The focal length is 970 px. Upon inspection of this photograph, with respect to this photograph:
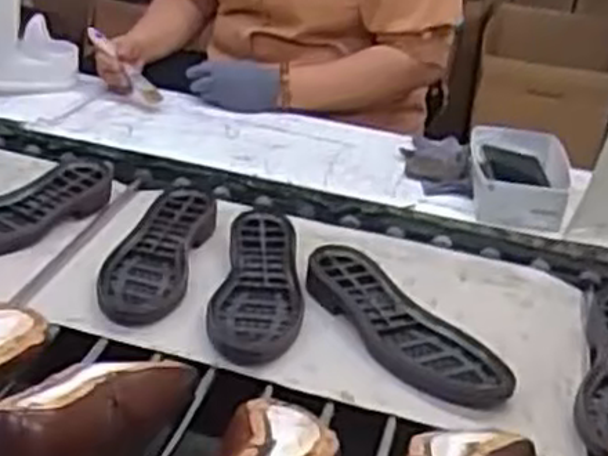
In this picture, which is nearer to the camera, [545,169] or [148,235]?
[148,235]

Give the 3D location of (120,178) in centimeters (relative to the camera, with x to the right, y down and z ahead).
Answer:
(-24.8, -6.7, 130.3)

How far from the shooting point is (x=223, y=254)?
3.786 ft

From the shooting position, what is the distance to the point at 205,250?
1.160 metres

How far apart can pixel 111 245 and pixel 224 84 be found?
0.480 m

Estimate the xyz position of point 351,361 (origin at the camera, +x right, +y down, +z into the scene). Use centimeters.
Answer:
(4.7, 13.5, 100.1)

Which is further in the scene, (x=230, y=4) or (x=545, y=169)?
(x=230, y=4)

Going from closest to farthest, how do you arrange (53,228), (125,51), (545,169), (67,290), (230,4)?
(67,290) < (53,228) < (545,169) < (125,51) < (230,4)

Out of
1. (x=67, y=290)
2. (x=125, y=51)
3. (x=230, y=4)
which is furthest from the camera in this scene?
(x=230, y=4)

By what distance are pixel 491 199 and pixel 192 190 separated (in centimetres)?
37.8

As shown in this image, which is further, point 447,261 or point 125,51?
point 125,51

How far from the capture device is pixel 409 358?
0.998 meters

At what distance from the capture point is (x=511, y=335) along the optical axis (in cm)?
108.9

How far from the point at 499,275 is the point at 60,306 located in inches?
20.42

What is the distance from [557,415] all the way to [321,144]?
0.595 meters

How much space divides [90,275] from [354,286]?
29.4 cm

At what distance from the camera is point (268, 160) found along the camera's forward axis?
135.8 cm

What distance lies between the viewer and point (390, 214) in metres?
1.270

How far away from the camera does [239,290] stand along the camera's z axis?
1061mm

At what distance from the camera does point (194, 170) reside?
132.7 cm

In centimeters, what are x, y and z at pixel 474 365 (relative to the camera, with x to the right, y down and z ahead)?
(16.6, 13.5, 99.1)

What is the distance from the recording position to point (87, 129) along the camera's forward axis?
140.1 cm

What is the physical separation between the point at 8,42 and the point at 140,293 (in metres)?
0.612
